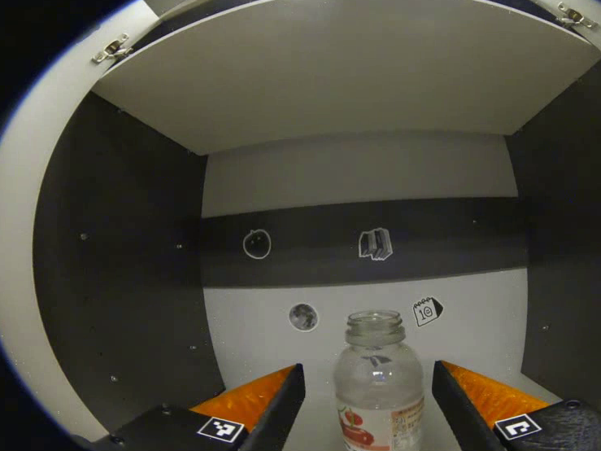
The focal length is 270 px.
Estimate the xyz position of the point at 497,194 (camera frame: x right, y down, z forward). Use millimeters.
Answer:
(258, -57, 274)

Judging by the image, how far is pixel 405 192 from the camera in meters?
0.304

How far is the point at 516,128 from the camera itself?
9.62 inches

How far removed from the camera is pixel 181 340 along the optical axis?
28.5 centimetres

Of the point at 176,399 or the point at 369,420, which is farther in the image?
the point at 176,399

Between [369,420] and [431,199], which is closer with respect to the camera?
[369,420]

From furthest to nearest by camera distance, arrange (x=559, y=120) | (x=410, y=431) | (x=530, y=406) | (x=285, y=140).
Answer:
1. (x=285, y=140)
2. (x=559, y=120)
3. (x=410, y=431)
4. (x=530, y=406)

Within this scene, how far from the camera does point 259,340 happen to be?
1.033 feet

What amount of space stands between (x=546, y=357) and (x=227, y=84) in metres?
0.509

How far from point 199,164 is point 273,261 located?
210 mm

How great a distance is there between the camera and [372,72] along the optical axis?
0.674ft

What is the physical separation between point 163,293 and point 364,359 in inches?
10.09

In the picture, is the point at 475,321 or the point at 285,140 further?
the point at 285,140

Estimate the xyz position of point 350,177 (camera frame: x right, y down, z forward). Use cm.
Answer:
(6.2, -7.0, 32.4)

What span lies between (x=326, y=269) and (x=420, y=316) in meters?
0.133

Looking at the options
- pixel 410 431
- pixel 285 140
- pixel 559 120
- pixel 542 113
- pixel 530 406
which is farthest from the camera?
pixel 285 140

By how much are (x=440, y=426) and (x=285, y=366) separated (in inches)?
9.67

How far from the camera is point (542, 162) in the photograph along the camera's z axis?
0.204 m

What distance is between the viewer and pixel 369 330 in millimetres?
130

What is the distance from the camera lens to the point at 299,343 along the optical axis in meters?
0.300

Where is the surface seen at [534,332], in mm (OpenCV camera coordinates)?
(296, 156, 206)

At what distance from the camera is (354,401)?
0.376ft

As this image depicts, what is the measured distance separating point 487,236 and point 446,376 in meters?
0.244
